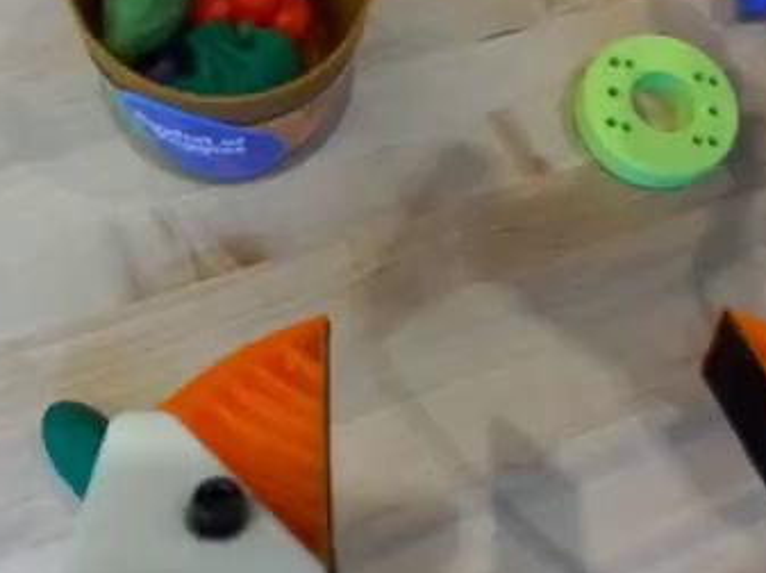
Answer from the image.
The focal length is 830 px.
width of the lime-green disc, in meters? 0.09
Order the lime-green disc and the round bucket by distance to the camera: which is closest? round bucket
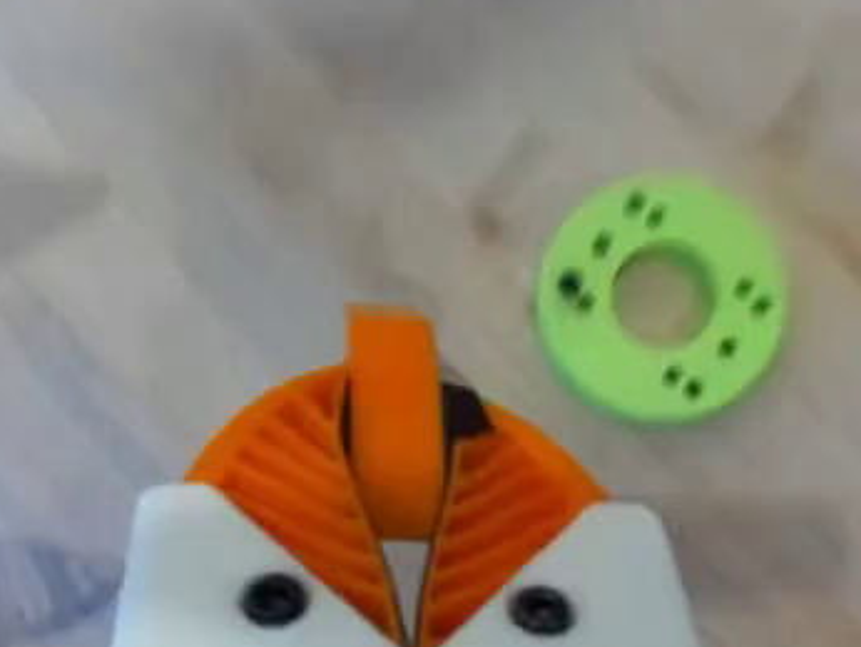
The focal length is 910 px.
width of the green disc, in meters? 0.09
